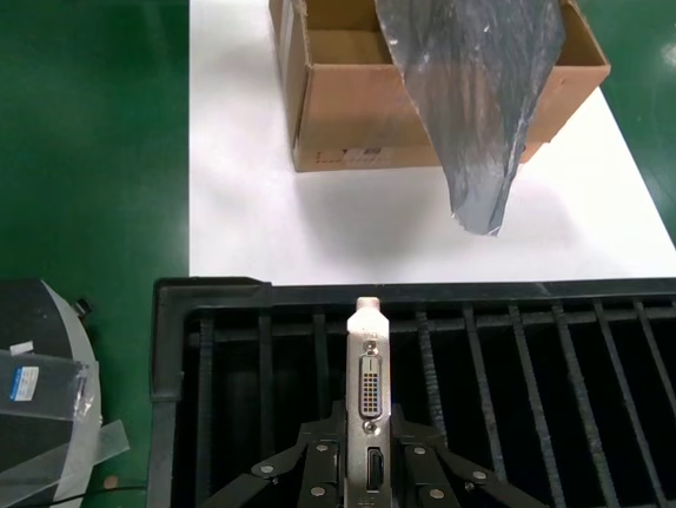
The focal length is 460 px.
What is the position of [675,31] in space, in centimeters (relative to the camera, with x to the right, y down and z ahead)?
(150.5, -99.4, 200.6)

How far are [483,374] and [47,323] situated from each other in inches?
34.36

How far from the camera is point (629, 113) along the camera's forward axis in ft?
5.685

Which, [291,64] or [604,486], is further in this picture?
[291,64]

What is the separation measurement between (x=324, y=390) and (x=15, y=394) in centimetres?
78.1

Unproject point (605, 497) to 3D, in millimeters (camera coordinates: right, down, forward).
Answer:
(185, 169, 317)

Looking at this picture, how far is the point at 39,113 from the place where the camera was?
4.375ft

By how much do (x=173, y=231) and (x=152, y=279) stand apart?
145 millimetres

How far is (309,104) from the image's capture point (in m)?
0.423

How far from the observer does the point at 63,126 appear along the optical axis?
1328 mm

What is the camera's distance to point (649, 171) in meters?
1.627

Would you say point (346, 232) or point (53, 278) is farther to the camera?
point (53, 278)

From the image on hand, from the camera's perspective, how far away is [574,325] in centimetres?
38.1

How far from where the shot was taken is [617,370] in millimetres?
362

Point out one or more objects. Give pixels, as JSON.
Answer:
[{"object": "bracket", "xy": [369, 367]}]

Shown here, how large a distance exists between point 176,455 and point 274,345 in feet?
0.298

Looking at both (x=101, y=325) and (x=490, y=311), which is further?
(x=101, y=325)

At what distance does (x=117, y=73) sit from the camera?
1432mm
